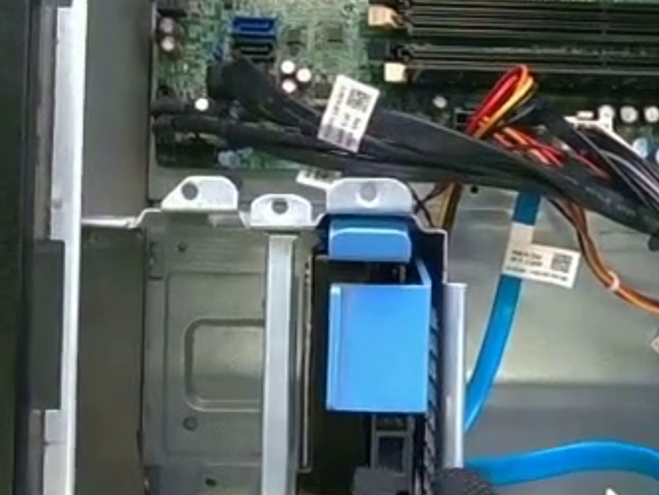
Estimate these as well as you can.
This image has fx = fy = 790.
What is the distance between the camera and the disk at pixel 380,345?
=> Estimated at 162 millimetres.
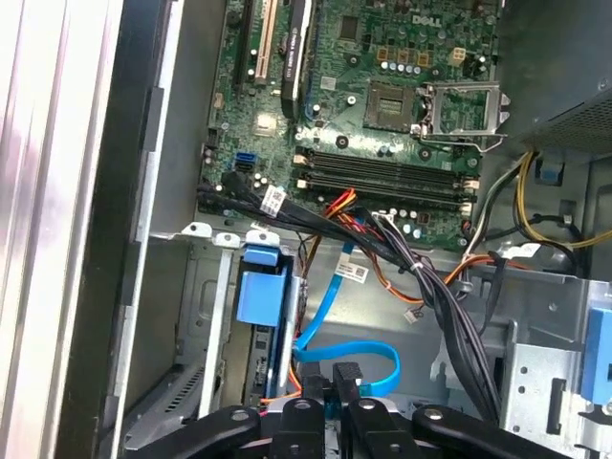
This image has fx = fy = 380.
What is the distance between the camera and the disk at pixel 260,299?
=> Estimated at 196 millimetres.
